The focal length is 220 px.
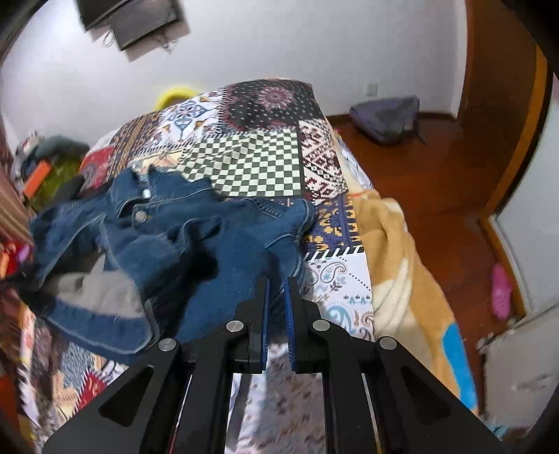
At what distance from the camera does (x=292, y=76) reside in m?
1.046

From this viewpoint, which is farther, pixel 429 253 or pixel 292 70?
pixel 292 70

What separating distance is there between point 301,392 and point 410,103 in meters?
1.403

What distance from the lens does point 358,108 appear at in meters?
1.042

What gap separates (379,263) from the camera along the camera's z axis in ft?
0.638

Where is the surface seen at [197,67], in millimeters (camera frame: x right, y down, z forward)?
(-439, -952, 925)

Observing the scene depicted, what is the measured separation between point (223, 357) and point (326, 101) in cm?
149.0

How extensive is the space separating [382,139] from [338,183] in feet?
3.161

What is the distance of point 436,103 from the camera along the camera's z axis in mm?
1109

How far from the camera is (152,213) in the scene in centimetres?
26.5

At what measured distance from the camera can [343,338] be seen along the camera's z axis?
0.224ft

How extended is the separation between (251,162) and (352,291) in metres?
0.311

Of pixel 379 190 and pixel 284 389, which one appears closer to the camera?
pixel 284 389

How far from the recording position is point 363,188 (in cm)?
32.7

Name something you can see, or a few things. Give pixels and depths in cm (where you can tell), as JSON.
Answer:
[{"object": "wooden floor", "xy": [436, 167], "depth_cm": 93.7}, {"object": "pink slipper", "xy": [502, 292]}, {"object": "beige blanket", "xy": [401, 279], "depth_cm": 17.9}, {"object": "jacket", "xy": [175, 244]}, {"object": "grey bag", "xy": [387, 116], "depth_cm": 95.2}]

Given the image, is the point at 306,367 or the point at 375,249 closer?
the point at 306,367

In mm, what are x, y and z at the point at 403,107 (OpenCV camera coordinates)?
(746, -712, 916)

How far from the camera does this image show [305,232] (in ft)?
0.750
